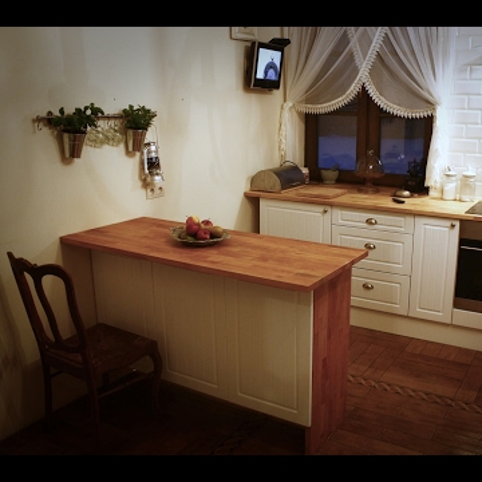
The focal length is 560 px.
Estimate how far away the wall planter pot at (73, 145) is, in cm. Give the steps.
Endpoints: (73, 133), (73, 159)
Actual size ~ 12.1 cm
Apparent size = 159 - 133 = 26 px
Depth = focal length * actual size / apparent size = 560 * 12.1 / 26 = 260.6 cm
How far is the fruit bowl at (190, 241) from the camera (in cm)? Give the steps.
Endpoints: (169, 232), (229, 237)
Actual size ~ 28.5 cm
Apparent size = sqrt((229 - 169)**2 + (237 - 232)**2) = 60 px
Depth = focal length * actual size / apparent size = 560 * 28.5 / 60 = 266.0 cm
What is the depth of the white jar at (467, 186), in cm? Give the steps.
Endpoints: (468, 171), (466, 201)
Actual size ~ 21.0 cm
Apparent size = sqrt((468 - 466)**2 + (201 - 171)**2) = 30 px
Depth = focal length * actual size / apparent size = 560 * 21.0 / 30 = 392.0 cm
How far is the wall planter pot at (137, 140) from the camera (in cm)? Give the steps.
Endpoints: (136, 129), (136, 152)
Actual size ~ 12.3 cm
Apparent size = 152 - 129 = 23 px
Depth = focal length * actual size / apparent size = 560 * 12.3 / 23 = 299.5 cm
